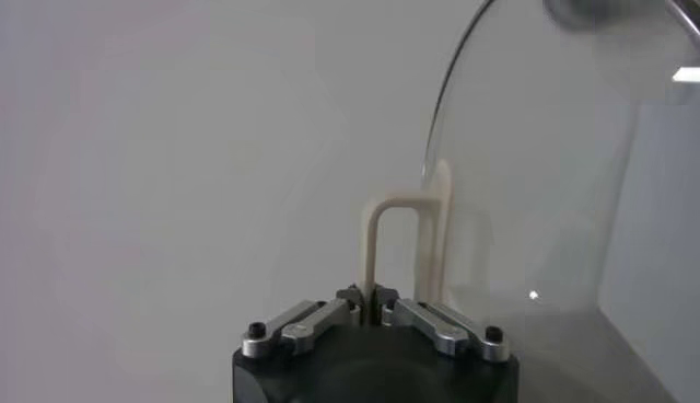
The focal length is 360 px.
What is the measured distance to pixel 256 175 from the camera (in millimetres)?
584

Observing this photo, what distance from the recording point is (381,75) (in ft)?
1.670

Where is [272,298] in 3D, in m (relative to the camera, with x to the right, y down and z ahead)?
(-0.146, 0.176, 0.665)

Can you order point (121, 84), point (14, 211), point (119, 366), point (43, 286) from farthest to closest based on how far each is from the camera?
point (119, 366) > point (43, 286) > point (14, 211) > point (121, 84)

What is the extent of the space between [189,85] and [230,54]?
0.082 metres

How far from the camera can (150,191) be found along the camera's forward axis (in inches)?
23.98

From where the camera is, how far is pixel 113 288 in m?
0.686

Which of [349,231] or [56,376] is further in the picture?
[56,376]

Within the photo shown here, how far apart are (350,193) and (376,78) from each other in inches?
7.17

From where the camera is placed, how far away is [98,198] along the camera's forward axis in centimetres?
61.5

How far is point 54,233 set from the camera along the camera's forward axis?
64.4cm

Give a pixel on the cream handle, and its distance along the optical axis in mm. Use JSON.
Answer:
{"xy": [399, 241], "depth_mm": 611}

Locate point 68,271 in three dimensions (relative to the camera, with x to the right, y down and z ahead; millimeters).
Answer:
(-538, 129, 675)

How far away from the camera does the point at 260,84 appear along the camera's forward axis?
0.528 meters

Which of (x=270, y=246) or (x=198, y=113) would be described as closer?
(x=198, y=113)

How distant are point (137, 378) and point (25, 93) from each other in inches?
23.05

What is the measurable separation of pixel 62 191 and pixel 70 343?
0.355 metres

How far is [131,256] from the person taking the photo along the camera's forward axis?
66.0 centimetres
